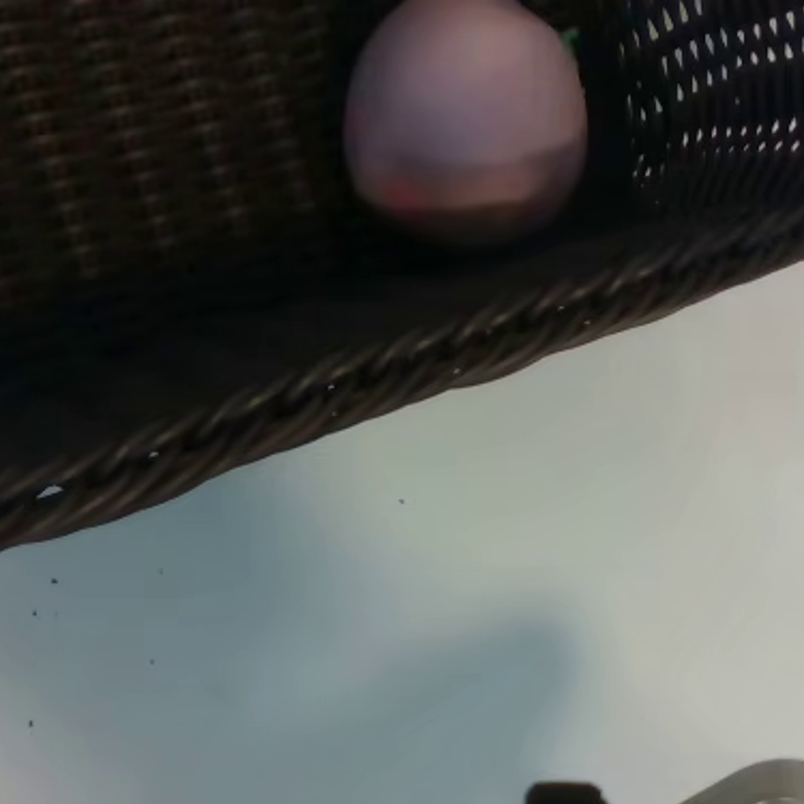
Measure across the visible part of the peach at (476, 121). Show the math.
True size ≈ 6.9 cm
Opposite edges: (344, 121), (586, 121)
Size in the image = 586 − 344 = 242 px
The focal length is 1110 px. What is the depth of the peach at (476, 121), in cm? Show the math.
Depth = focal length × true size / size in the image = 1110 × 6.9 / 242 = 31.6 cm
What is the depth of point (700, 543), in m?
0.394
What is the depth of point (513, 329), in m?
0.263
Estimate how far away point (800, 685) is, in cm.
41.1
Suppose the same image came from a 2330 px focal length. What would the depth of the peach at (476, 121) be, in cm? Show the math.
Depth = focal length × true size / size in the image = 2330 × 6.9 / 242 = 66.4 cm
